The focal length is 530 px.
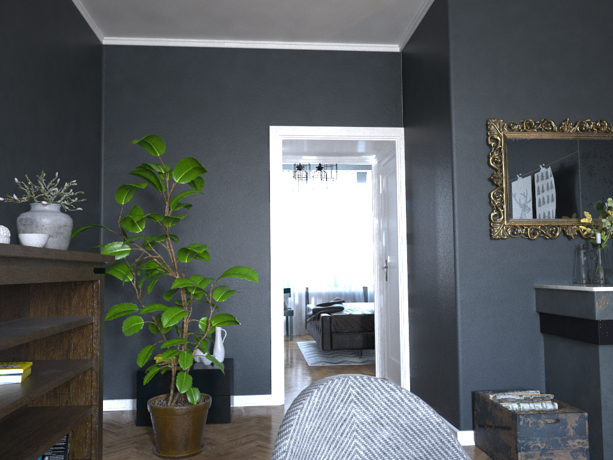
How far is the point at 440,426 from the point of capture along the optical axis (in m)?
1.26

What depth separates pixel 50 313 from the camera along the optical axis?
2853 mm

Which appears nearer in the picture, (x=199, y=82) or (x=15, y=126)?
(x=15, y=126)

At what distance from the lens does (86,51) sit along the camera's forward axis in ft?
13.0

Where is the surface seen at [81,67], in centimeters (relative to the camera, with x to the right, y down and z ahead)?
(-163, -123, 383)

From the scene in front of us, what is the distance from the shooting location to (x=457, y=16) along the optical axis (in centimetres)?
344

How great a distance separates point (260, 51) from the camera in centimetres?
447

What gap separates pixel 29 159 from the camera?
2.95 m

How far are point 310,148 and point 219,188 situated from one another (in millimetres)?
1101

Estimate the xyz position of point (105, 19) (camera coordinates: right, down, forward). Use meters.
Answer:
(-1.53, -1.67, 4.04)

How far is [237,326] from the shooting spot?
431cm

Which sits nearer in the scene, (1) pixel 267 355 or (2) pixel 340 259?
(1) pixel 267 355

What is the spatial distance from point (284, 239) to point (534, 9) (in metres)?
5.96

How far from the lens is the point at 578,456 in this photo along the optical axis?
2.72 metres

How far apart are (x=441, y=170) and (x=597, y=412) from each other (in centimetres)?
170

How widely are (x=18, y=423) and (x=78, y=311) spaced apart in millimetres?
610

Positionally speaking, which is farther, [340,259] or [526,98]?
[340,259]

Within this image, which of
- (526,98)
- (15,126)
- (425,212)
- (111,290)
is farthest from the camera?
(111,290)

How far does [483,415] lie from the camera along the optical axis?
311 cm

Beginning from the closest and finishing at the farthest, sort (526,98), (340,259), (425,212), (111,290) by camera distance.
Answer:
(526,98) < (425,212) < (111,290) < (340,259)

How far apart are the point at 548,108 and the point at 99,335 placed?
3.07 meters

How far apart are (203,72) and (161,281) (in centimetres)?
177

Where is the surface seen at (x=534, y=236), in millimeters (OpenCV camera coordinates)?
(1443, -14, 3355)
